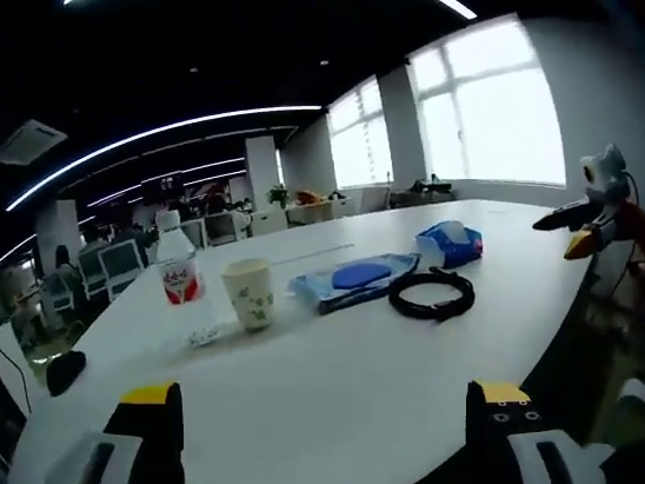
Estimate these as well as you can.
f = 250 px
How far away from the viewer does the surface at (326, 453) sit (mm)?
124 millimeters.
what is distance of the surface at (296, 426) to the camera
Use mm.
152 millimeters.
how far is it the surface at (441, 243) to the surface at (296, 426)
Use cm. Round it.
41 centimeters.
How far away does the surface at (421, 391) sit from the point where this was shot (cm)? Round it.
17 centimeters.
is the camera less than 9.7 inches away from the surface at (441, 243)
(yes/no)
No.
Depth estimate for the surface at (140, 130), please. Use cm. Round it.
324 centimeters.
